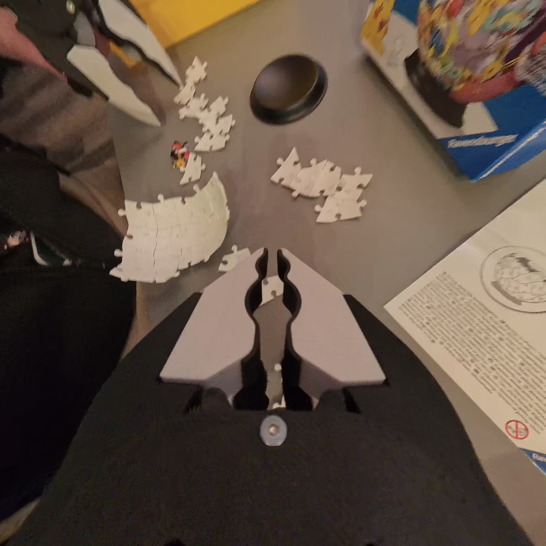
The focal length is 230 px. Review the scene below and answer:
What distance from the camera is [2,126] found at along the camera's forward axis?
1.813 metres

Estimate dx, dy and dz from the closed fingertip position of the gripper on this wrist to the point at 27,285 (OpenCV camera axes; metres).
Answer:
(-0.219, 0.026, 0.051)

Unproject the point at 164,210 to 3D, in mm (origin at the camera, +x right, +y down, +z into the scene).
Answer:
(-123, -70, 258)

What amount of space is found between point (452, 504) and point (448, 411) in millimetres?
22

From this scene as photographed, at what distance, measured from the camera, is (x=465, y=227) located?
189mm

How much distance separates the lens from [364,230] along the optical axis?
0.211 metres

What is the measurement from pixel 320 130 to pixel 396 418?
0.268 meters

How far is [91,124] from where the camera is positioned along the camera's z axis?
1.526 meters

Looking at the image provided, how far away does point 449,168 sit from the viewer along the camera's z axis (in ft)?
0.662

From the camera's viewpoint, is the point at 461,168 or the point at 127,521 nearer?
the point at 127,521

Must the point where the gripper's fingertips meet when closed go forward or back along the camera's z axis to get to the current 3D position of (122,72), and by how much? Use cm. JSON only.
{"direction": "forward", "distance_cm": 20.8}

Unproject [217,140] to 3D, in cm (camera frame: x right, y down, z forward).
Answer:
(-6.7, -16.1, 27.8)

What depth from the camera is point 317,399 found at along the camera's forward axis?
7.3cm

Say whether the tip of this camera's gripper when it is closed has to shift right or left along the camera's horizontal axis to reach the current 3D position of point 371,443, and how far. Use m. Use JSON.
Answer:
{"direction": "right", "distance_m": 0.020}

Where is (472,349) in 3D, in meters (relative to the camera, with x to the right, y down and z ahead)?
(0.149, 0.057, 0.171)

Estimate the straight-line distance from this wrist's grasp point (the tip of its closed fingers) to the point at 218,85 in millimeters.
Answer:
283

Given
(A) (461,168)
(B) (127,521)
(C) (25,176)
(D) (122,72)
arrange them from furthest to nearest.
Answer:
(D) (122,72) → (C) (25,176) → (A) (461,168) → (B) (127,521)

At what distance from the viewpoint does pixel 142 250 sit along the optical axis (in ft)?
0.808

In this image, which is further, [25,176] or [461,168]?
[25,176]

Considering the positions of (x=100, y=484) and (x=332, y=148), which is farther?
(x=332, y=148)

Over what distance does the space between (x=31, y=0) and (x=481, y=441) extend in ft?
1.640

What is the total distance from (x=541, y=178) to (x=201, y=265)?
306mm

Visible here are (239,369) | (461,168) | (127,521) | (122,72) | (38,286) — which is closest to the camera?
(127,521)

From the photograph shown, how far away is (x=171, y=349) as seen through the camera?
0.072m

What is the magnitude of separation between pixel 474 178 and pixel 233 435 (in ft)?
0.782

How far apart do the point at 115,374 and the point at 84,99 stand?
7.727 feet

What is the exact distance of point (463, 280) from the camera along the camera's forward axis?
181mm
